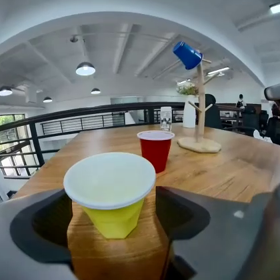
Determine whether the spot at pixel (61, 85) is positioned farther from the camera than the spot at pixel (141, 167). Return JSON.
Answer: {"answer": true}
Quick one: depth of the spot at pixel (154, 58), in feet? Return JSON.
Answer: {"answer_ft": 13.3}
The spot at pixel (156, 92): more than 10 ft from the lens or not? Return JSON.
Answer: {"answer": true}
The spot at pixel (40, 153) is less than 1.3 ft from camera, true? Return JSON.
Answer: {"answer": false}
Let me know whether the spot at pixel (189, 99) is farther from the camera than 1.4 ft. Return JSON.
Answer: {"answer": true}
